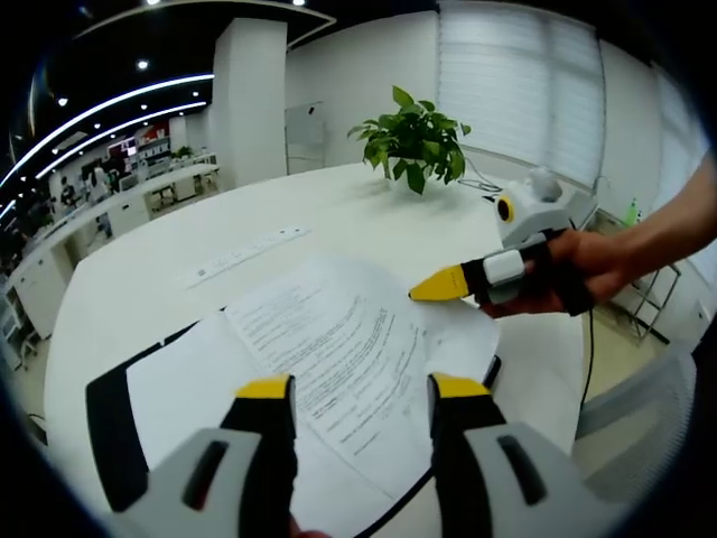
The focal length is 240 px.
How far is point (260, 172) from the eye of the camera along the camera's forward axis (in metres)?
2.503

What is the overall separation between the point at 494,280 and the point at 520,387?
0.501ft

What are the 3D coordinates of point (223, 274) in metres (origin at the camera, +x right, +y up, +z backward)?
(-0.242, -0.009, -0.366)

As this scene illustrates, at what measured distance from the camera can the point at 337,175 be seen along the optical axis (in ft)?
3.389

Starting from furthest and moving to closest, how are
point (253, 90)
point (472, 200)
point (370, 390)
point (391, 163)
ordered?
point (253, 90) → point (472, 200) → point (391, 163) → point (370, 390)

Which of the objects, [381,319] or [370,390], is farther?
[381,319]

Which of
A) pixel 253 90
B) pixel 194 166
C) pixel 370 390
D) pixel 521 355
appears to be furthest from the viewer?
pixel 194 166

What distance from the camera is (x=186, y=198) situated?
352.1 centimetres

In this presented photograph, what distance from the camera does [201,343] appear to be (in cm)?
23.4

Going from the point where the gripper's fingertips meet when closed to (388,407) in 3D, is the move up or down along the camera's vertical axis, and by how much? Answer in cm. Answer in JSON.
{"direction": "down", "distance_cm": 6.8}

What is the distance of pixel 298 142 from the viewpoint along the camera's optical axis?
306.4cm

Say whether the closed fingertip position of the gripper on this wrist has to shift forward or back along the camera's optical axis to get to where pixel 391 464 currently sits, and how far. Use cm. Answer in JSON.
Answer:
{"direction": "forward", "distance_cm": 2.7}

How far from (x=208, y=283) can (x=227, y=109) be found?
2592 mm

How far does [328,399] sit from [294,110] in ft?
12.214

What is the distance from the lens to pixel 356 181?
0.934 meters

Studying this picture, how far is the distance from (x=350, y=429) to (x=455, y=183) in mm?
1151

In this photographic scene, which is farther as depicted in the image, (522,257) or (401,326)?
(401,326)

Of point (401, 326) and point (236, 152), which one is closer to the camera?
point (401, 326)

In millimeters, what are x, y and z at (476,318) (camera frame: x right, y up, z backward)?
(97, -42, -179)

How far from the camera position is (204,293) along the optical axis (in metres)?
0.320

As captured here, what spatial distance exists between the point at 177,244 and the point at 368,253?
18.67 inches

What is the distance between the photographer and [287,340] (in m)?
0.251

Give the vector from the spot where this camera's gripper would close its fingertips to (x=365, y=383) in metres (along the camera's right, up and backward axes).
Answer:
(0.001, -0.052, -0.094)

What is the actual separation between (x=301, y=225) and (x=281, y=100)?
2.712m

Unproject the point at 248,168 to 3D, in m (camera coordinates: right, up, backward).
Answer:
(-1.319, 1.172, -2.355)

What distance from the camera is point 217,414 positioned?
0.166 m

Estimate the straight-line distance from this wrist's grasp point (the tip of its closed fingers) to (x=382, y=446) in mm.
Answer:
100
